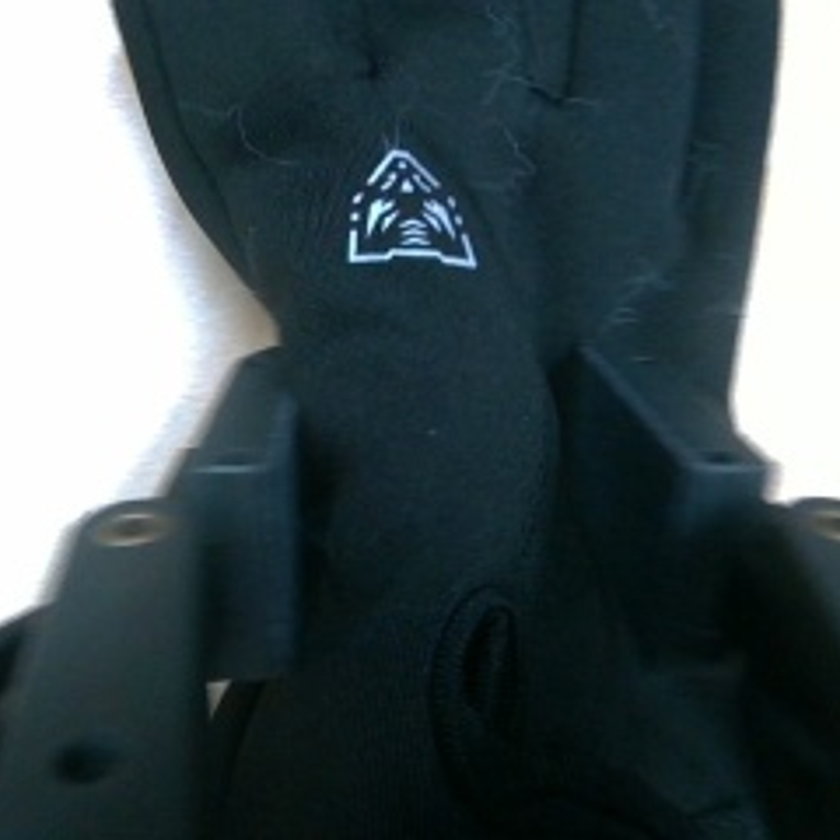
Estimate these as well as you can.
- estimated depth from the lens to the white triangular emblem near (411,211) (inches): 4
